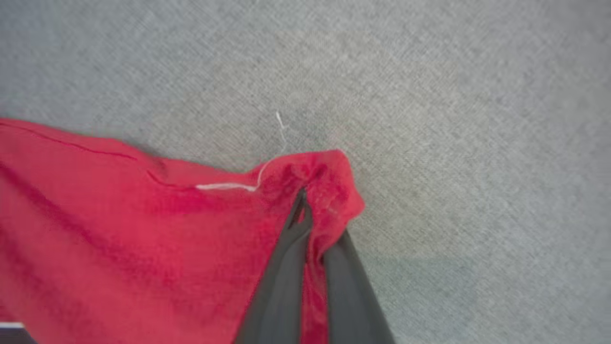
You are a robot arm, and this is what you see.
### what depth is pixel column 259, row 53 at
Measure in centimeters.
11.3 centimeters

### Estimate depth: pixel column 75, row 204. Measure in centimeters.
11.5 centimeters

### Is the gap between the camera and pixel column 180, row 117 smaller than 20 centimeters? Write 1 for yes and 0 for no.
1

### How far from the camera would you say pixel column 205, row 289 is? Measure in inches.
4.4 inches

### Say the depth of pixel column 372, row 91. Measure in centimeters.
11.3 centimeters

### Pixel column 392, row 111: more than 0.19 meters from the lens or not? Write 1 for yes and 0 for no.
0

